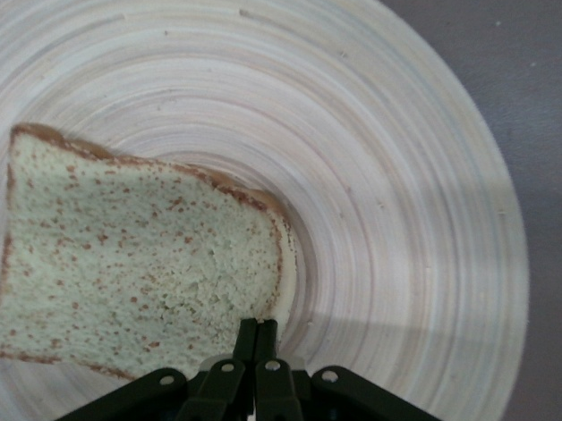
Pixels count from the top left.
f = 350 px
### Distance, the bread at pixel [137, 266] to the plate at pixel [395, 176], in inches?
5.0 inches

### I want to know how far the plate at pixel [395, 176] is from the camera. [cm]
14.8 centimetres

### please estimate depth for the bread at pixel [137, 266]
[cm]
16.7 centimetres

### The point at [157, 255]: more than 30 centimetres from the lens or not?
no

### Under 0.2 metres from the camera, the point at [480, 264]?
yes

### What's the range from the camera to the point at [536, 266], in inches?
6.8 inches

